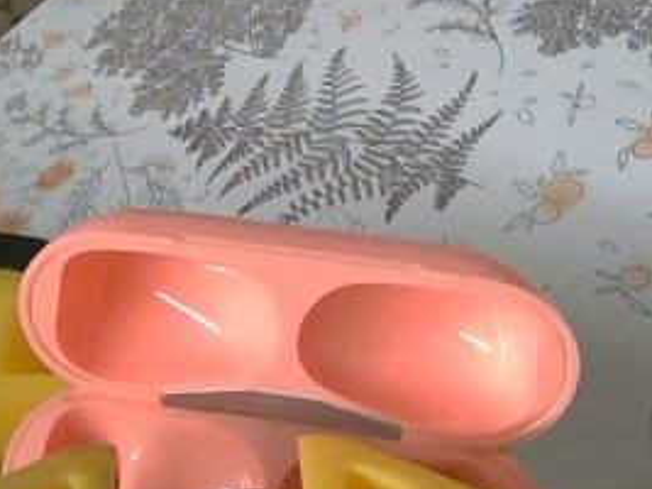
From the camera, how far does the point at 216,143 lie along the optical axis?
42.3 centimetres

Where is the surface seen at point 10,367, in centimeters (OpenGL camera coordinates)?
(-4.1, -1.6, -12.2)

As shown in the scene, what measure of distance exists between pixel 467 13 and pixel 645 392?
0.643 feet

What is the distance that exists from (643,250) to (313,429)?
8.56 inches

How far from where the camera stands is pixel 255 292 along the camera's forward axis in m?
0.105

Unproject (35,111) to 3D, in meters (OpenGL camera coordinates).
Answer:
(-0.162, 0.073, -0.513)

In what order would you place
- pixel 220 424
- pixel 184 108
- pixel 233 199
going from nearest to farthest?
pixel 220 424 < pixel 233 199 < pixel 184 108

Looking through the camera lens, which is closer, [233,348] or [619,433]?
[233,348]

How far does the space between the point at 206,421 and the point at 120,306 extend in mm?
16

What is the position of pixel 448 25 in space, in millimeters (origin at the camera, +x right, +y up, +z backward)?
(52, 94, -411)

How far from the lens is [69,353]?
0.106 meters

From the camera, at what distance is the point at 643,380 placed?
27.4 cm

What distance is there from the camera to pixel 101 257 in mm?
105

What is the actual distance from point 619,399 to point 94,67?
1.143 feet

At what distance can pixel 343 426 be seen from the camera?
107 mm

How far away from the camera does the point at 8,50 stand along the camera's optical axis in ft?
1.903

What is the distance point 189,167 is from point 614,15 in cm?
18.4

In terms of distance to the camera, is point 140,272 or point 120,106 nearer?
point 140,272

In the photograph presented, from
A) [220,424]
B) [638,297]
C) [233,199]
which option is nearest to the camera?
[220,424]

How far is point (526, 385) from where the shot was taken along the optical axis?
0.108 metres

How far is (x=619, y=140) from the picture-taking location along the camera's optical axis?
0.332m

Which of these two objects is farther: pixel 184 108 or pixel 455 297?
pixel 184 108

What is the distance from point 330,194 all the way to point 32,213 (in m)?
0.161
